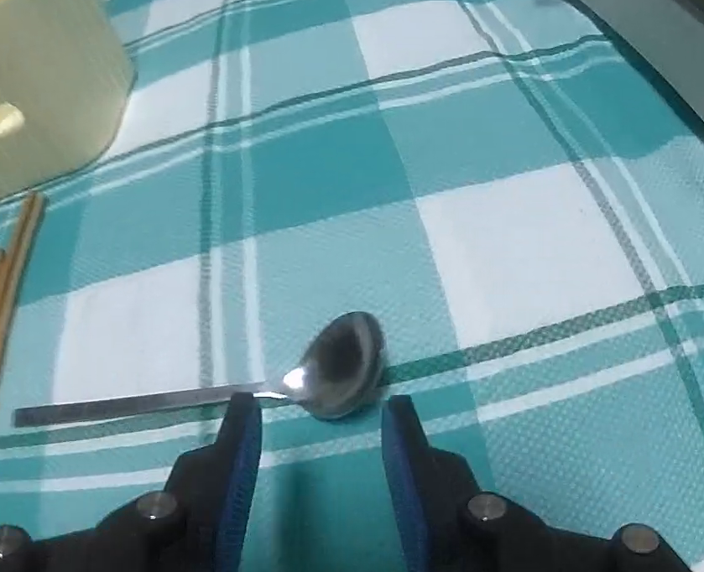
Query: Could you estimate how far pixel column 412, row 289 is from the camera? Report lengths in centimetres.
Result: 20 centimetres
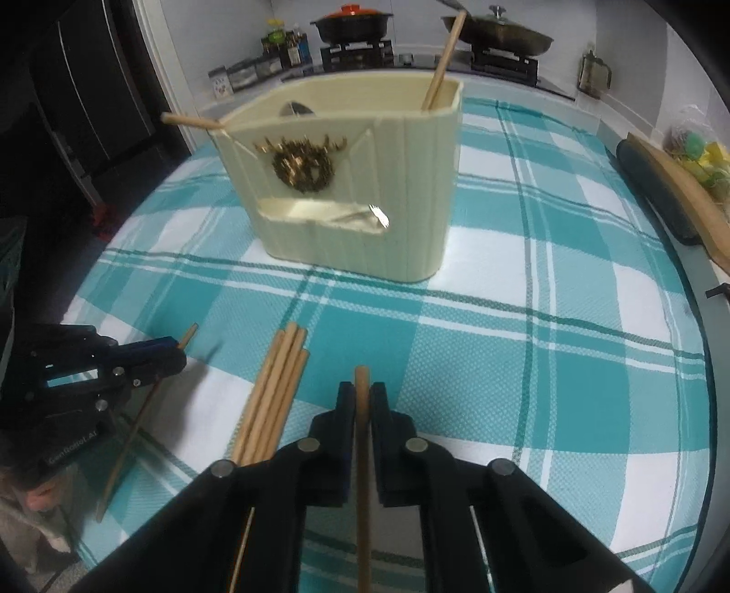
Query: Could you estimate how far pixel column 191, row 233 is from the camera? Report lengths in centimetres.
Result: 28 centimetres
